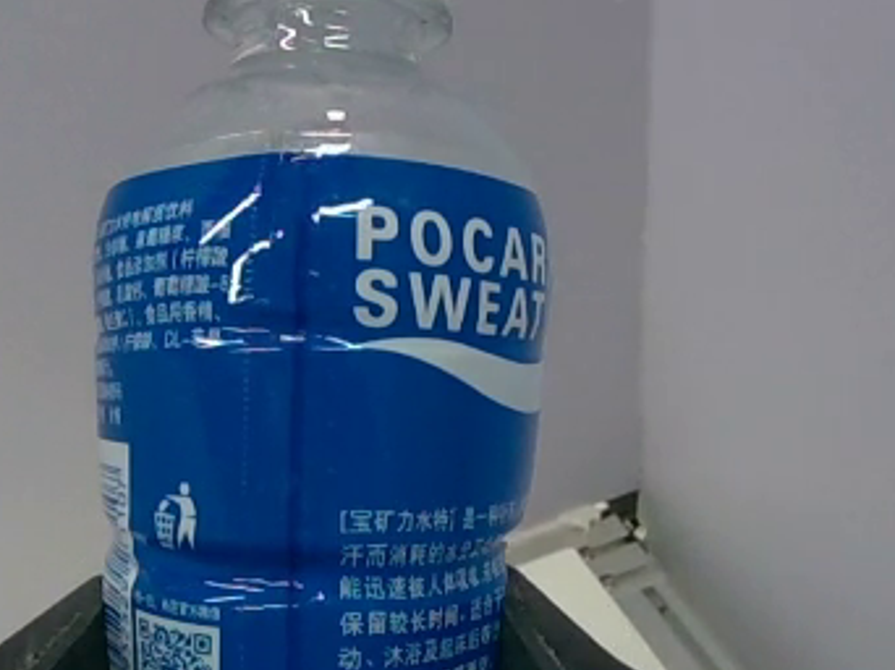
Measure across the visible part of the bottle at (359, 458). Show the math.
True size: about 5.2 cm
Edges: (103, 458), (532, 458)
Size in pixels = 532 - 103 = 429 px
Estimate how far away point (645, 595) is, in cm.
66.6
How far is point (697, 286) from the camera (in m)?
0.567
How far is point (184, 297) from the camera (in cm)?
11.1
